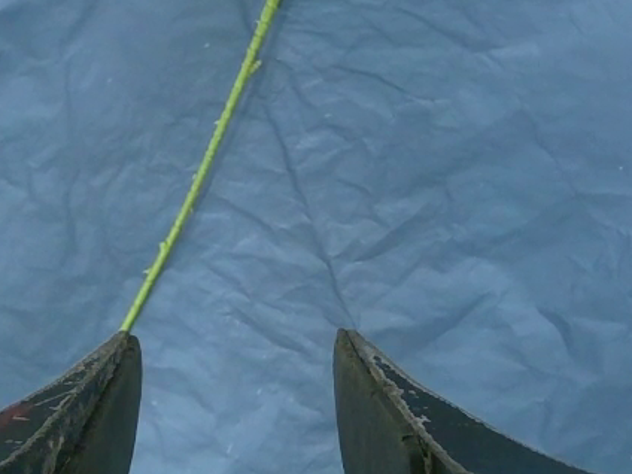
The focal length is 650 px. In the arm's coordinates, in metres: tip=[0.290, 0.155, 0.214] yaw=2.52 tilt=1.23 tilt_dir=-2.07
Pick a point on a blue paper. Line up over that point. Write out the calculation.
Blue paper: pixel (549, 184)
Spot straight below the gripper: (363, 419)
Error right in the image ~ 0.102 m
Error up in the image ~ 0.112 m
Image right, in the arm's axes = (cos(yaw), sin(yaw)) = (cos(2.52), sin(2.52)) = (-0.813, 0.582)
Image up, in the arm's axes = (-sin(yaw), cos(yaw)) = (-0.582, -0.813)
Move = error right * image right + error up * image up = 0.102 * (-0.813, 0.582) + 0.112 * (-0.582, -0.813) = (-0.148, -0.032) m
Goal = tip + move = (0.290, 0.155) + (-0.148, -0.032) = (0.142, 0.123) m
Distance to move = sqrt((-0.148)**2 + (-0.032)**2) = 0.151 m
Already lined up (within 0.02 m)? 0.151 >= 0.02, so no
